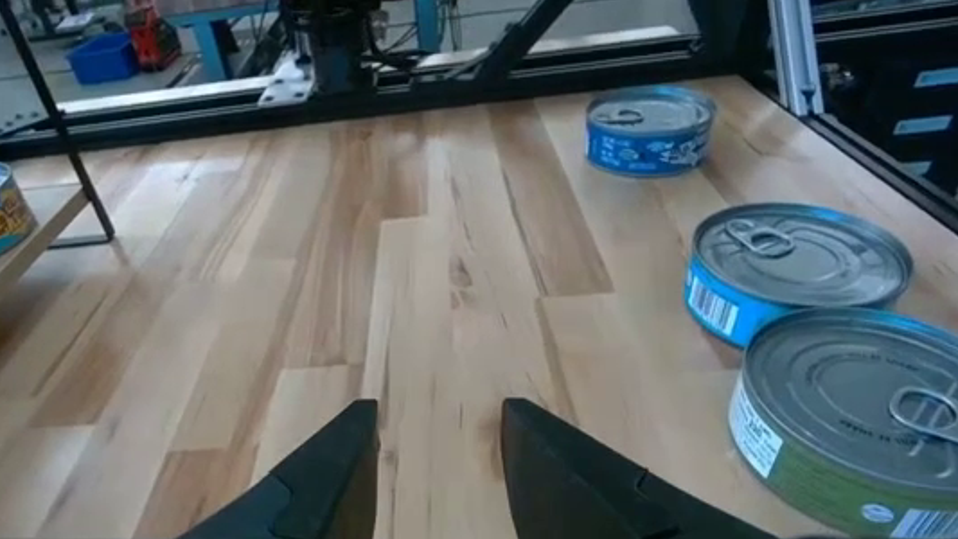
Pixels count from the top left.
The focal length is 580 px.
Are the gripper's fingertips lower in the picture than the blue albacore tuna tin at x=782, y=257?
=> Yes
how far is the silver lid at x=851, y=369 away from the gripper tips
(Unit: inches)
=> 7
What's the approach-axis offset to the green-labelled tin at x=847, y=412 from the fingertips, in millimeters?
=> 78
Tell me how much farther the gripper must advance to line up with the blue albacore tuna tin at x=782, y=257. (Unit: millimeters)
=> 163
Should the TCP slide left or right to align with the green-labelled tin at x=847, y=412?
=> right
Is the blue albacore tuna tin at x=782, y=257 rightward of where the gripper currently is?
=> Yes
